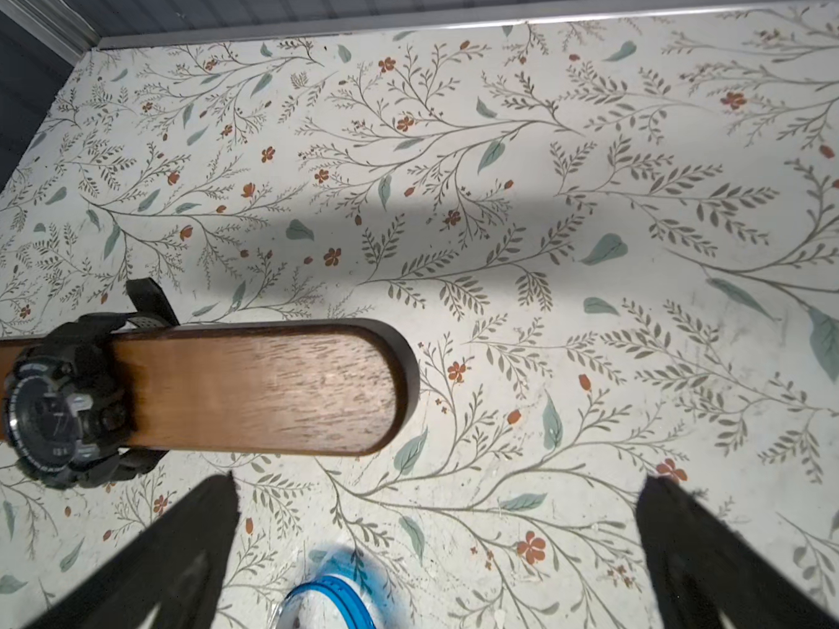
lateral correction for the dark brown wooden T-shaped stand near <264, 387> (millimeters; count left as positive): +68
fingertip-to-chunky black watch near <57, 414> distance (millimeters): 171
the dark brown wooden T-shaped stand near <264, 387> depth (from camera) (millimeters): 157
